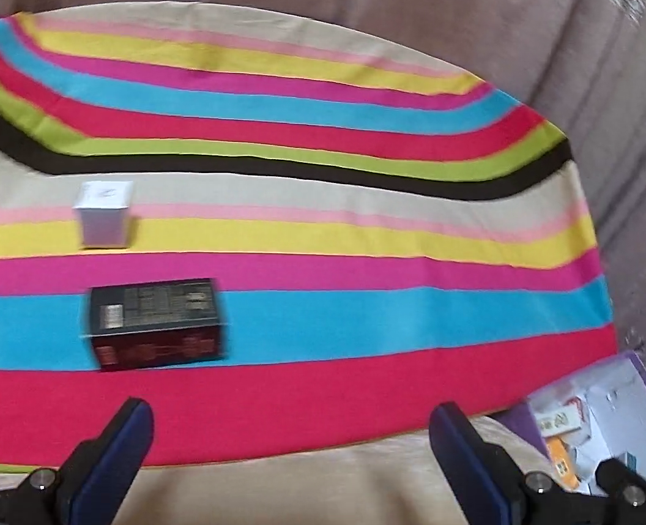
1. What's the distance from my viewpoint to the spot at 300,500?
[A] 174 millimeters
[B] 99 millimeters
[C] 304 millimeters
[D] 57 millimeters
A
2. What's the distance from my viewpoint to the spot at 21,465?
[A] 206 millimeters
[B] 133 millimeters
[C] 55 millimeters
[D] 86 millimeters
B
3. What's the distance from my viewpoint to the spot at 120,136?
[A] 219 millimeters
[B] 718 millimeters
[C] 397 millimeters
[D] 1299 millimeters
C
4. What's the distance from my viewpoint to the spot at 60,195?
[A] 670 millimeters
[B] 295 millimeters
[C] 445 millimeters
B
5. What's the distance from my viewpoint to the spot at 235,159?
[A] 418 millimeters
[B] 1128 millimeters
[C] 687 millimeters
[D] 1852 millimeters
A
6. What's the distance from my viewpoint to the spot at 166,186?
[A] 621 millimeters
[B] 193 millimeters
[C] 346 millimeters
C
